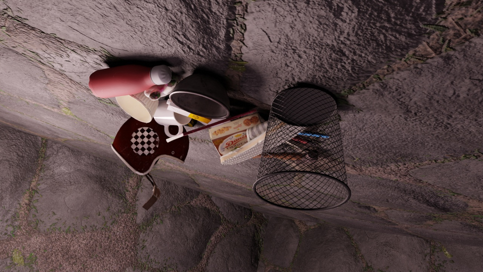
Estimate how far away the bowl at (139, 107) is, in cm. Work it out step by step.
Edges: (115, 97), (153, 117)
Actual span ≈ 11.9 cm
Apparent span = √((153 - 115)² + (117 - 97)²) = 43 px
Focal length ≈ 350 px
Distance = focal length · actual span / apparent span = 350 · 11.9 / 43 = 96.9 cm
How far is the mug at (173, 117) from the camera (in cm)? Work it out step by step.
Edges: (155, 112), (182, 132)
Actual span ≈ 9.9 cm
Apparent span = √((182 - 155)² + (132 - 112)²) = 34 px
Distance = focal length · actual span / apparent span = 350 · 9.9 / 34 = 101.9 cm
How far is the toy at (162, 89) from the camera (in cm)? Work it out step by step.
Edges: (146, 96), (176, 81)
Actual span ≈ 8.5 cm
Apparent span = √((176 - 146)² + (96 - 81)²) = 34 px
Distance = focal length · actual span / apparent span = 350 · 8.5 / 34 = 87.5 cm
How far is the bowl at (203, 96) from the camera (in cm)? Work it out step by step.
Edges: (169, 94), (229, 114)
Actual span ≈ 14.9 cm
Apparent span = √((229 - 169)² + (114 - 94)²) = 63 px
Distance = focal length · actual span / apparent span = 350 · 14.9 / 63 = 82.8 cm
